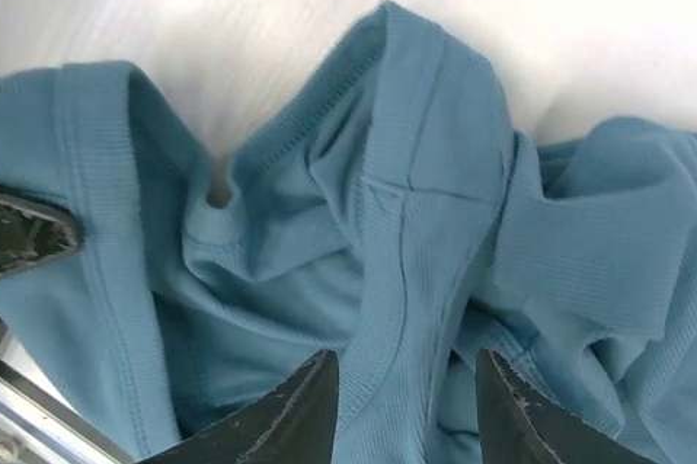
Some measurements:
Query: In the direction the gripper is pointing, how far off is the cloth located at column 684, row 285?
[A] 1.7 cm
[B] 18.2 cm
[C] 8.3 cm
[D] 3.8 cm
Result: D
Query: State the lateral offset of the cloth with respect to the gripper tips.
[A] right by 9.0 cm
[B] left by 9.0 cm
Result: A
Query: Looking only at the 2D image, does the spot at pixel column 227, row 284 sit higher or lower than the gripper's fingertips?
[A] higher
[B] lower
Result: A
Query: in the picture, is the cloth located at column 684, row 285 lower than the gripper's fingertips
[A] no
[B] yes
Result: A
